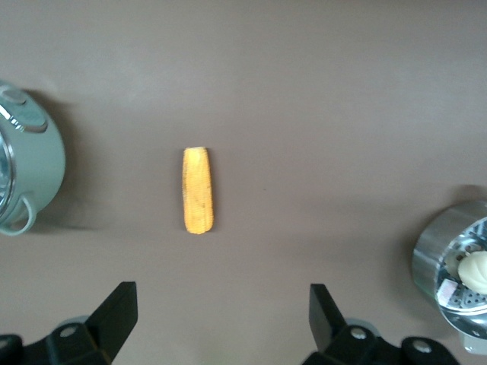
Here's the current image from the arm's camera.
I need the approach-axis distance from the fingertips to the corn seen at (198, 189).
13.8in.
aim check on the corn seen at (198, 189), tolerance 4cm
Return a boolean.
False
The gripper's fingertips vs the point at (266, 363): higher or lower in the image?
Higher.
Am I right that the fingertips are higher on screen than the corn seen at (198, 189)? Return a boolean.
False.
